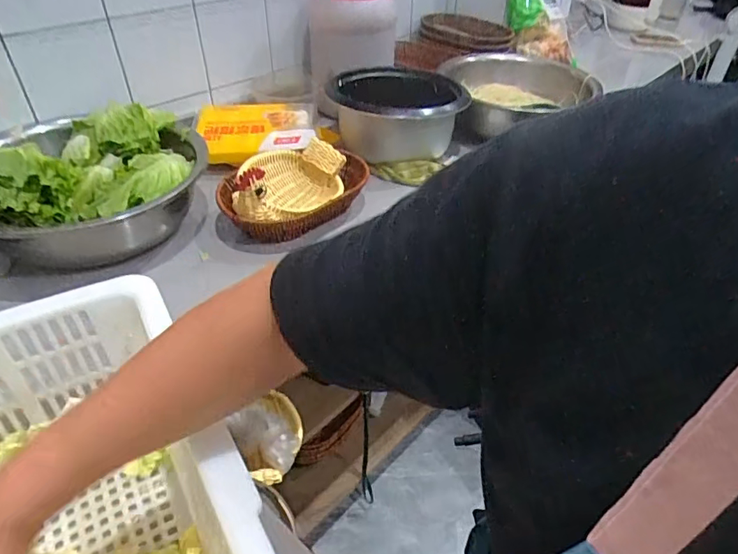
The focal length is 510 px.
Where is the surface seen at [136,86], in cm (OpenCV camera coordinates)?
(-55.0, -45.4, 125.1)

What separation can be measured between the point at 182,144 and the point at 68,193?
0.564 ft

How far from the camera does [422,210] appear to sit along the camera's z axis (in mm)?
266

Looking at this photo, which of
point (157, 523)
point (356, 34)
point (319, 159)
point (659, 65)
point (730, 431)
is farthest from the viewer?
point (659, 65)

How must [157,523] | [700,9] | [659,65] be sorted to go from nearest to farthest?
[157,523] < [659,65] < [700,9]

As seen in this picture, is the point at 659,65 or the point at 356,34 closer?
the point at 356,34

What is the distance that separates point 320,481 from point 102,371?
2.416 feet

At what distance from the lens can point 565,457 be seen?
28.9 centimetres

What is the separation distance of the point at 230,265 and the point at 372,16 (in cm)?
78.0

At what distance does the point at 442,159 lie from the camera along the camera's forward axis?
93.8 cm

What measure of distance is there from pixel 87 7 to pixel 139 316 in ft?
2.146

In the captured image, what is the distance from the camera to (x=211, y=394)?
0.318 metres

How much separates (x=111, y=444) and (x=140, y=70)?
1.107 meters

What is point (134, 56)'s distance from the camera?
3.703ft

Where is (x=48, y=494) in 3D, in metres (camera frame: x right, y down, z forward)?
(-0.178, 0.121, 0.296)

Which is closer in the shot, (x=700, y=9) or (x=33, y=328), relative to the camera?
(x=33, y=328)

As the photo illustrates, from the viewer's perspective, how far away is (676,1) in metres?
1.732

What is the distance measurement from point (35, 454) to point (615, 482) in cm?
32.5

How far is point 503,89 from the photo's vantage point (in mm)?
1081

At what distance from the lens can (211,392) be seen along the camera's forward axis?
317mm

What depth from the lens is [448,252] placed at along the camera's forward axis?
28.2 centimetres

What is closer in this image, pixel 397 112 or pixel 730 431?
pixel 730 431

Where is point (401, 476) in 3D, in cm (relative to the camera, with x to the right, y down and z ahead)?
(8.3, 49.7, 126.5)
